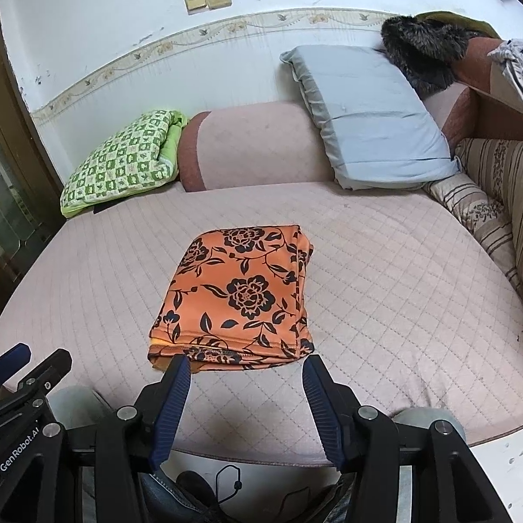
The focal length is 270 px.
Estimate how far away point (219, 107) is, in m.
0.854
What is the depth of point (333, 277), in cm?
46.2
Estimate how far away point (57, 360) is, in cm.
15.3
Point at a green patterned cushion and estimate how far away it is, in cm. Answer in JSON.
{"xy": [135, 160], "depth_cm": 73.8}
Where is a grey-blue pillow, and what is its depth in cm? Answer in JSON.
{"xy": [381, 136], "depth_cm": 52.0}
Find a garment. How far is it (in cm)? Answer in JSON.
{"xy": [234, 305], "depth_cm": 39.3}
